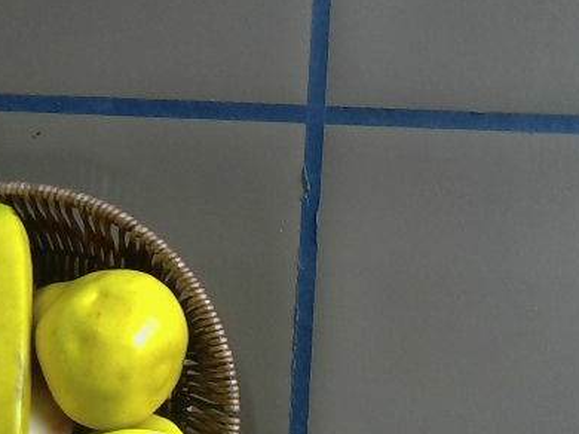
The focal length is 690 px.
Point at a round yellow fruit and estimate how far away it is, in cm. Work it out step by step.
Pixel: (113, 326)
Edge pixels: (88, 275), (142, 419)
Span in the image = sqrt((142 - 88)^2 + (419 - 275)^2) = 154 px
True span: about 7.1 cm
Depth = focal length * true span / span in the image = 690 * 7.1 / 154 = 31.8 cm
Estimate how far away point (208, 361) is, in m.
0.344
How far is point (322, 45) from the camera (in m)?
0.376
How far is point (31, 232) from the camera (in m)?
0.366
